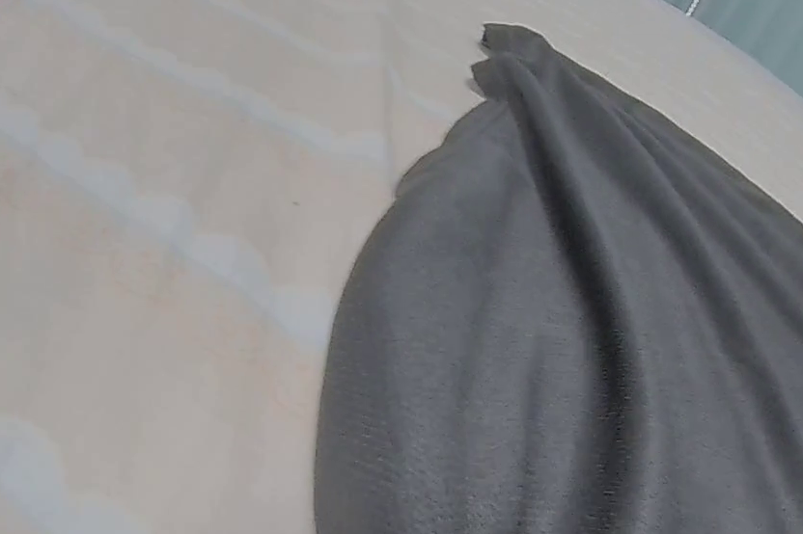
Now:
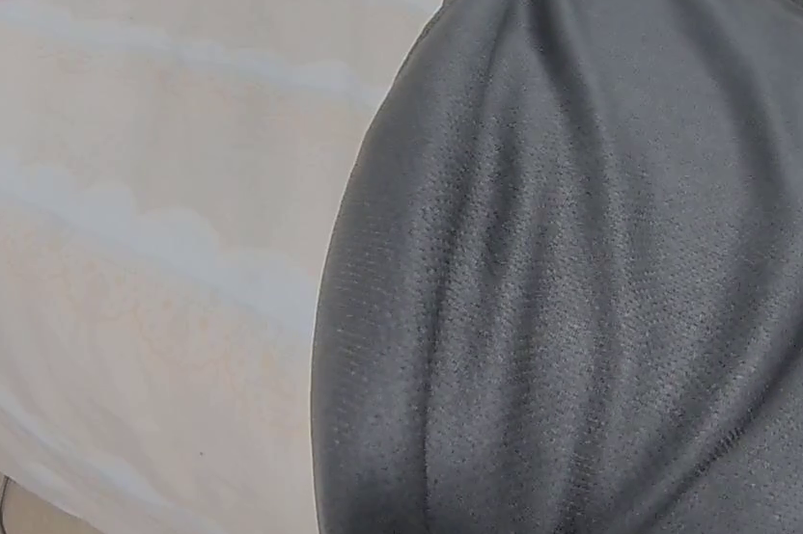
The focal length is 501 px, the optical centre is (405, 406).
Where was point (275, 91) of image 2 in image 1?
[105, 221]
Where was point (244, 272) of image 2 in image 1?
[0, 445]
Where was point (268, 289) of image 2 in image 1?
[17, 470]
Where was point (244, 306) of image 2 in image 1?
out of view
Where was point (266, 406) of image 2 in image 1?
out of view
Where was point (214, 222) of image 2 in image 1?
out of view
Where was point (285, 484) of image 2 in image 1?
out of view
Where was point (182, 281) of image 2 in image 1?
out of view
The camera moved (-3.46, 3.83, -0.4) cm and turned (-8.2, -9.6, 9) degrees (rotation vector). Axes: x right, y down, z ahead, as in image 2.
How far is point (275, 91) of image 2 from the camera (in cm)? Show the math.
Match in image 1: (105, 221)
Lens distortion: too large to triangulate
Depth by eye ~ 13.9 cm
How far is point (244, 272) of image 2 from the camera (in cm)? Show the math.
Match in image 1: (0, 445)
Lens distortion: too large to triangulate
Depth by eye ~ 11.2 cm
